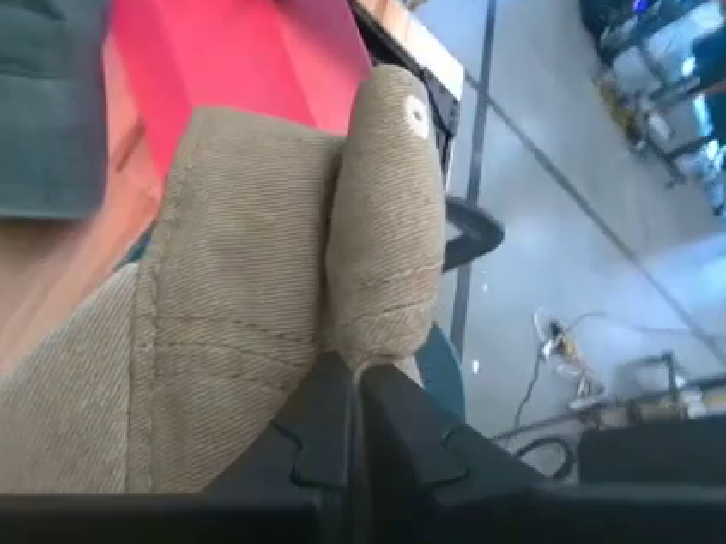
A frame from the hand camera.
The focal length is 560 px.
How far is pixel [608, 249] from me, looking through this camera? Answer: Depth: 3.19 m.
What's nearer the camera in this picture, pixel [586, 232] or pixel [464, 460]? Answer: Pixel [464, 460], it seems.
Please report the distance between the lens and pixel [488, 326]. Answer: Roughly 2.16 m from the viewpoint.
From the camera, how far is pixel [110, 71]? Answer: Maybe 0.35 m.
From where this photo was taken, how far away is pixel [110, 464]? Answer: I'd say 0.10 m.
